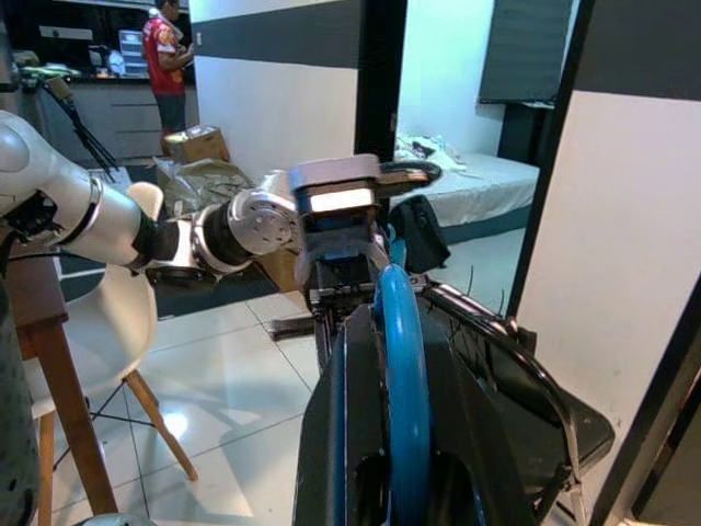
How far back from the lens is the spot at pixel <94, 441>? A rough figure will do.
Around 759 mm
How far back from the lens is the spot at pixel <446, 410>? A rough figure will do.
Around 72 mm
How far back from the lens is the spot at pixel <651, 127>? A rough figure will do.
Around 810 mm
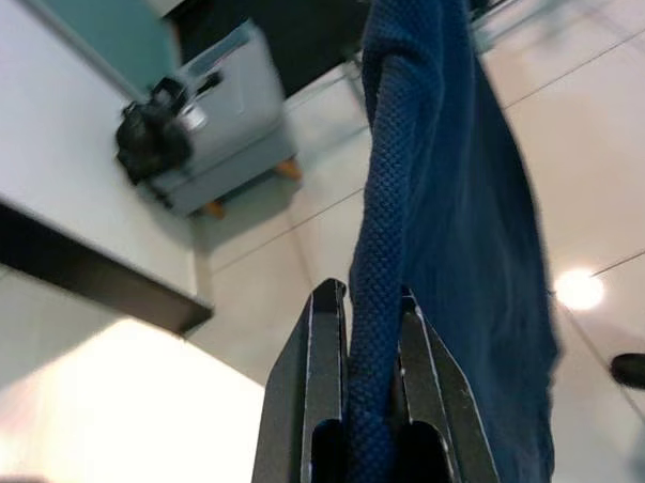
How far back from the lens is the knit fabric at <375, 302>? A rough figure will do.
Around 78 mm
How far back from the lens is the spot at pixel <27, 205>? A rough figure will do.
Around 901 mm
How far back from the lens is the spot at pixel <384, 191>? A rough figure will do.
Around 79 mm
